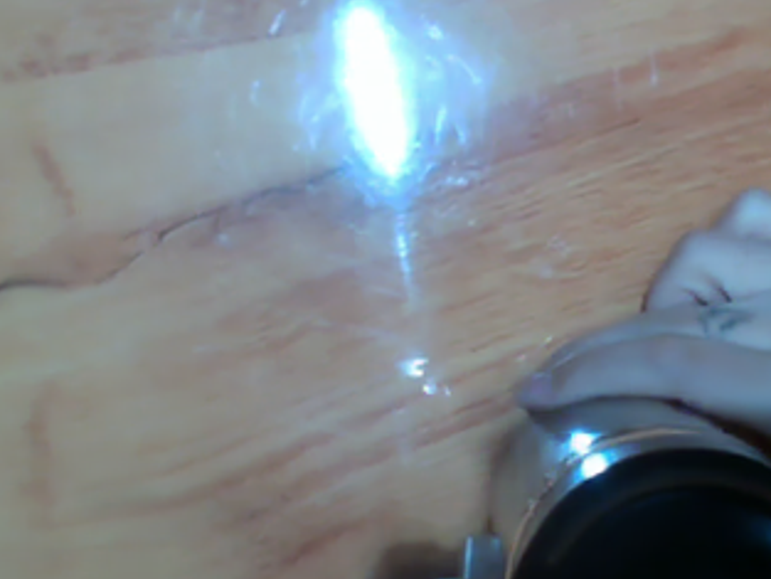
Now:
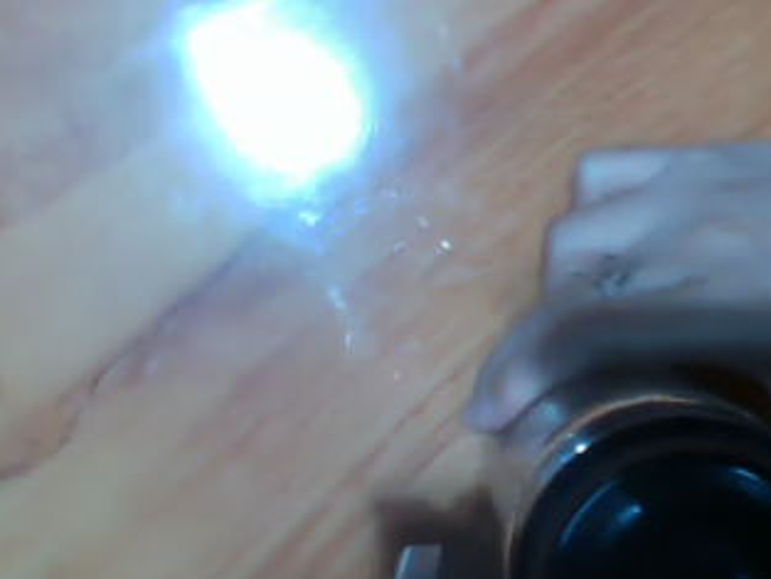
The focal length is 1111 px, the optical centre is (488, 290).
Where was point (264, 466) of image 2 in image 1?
[286, 377]
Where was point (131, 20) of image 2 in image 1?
out of view
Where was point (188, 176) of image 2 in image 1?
[326, 77]
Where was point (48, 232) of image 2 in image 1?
[175, 78]
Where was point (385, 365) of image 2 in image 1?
[437, 327]
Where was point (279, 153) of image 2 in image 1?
[418, 90]
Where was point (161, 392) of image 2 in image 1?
[218, 269]
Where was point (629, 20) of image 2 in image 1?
out of view
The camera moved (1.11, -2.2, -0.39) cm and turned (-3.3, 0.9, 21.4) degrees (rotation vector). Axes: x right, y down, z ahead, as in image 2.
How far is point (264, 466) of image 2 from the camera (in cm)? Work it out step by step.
Same point in image 1: (286, 377)
Lens distortion: small
Corrected for the turn = (286, 377) rotated by (3.3, -0.9, -21.4) degrees = (303, 385)
Disparity in y = 385 - 466 = -81 px
Pixels from centre = 385 - 290 = 95 px
Depth = (focal length * move down - pixels from centre * move ahead) / disparity = (1111 * (-2.2) - 95 * (-0.39)) / (-81) = (-2444.2 - (-37.05)) / (-81) = -2407.15 / (-81) = 29.7 cm
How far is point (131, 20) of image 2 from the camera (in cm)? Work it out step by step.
Same point in image 1: out of view, so can't triangulate
Depth by eye: about 29.3 cm
